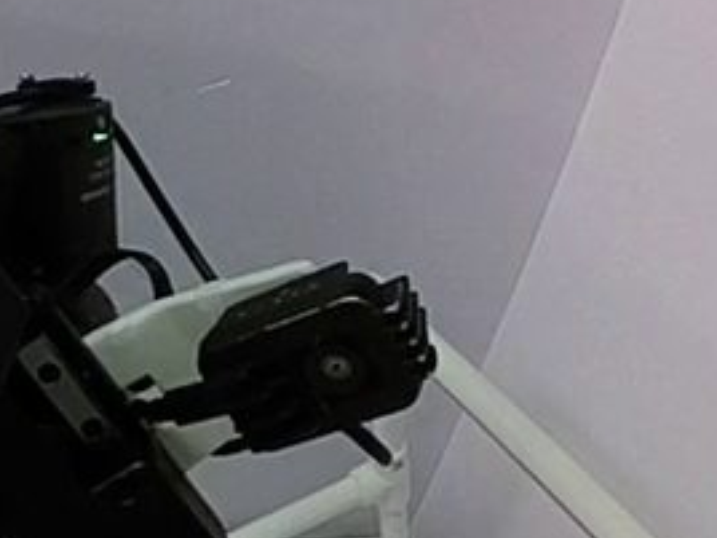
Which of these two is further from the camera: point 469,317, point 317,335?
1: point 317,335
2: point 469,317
2: point 469,317
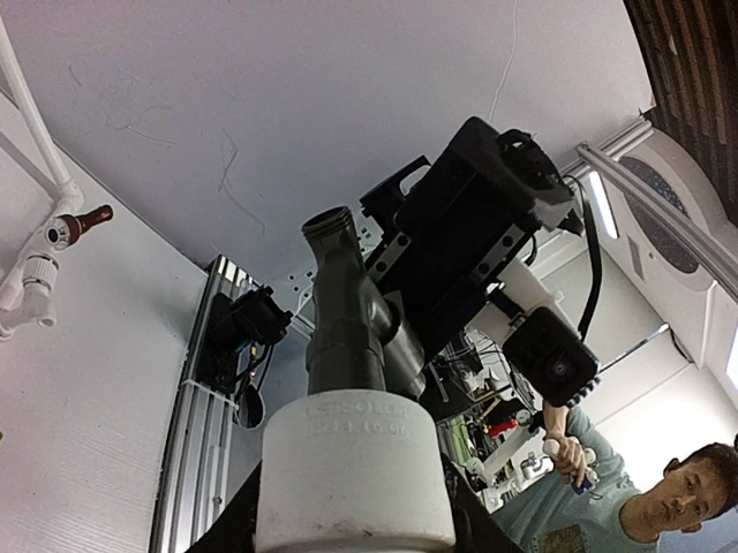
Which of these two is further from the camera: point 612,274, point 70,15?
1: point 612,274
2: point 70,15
1: point 612,274
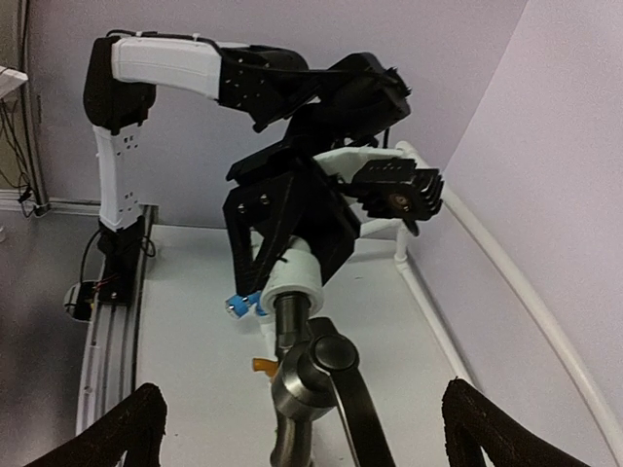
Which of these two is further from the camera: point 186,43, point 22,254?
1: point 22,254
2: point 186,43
1: point 22,254
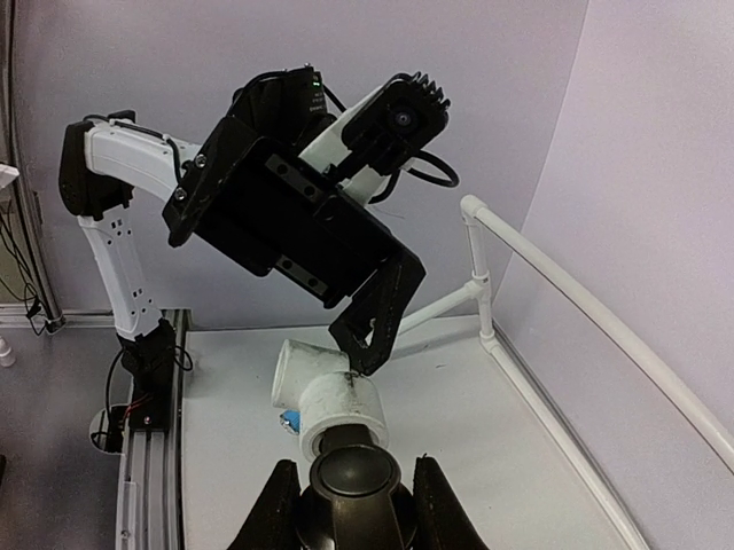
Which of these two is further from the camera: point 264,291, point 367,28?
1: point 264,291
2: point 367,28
1: point 264,291
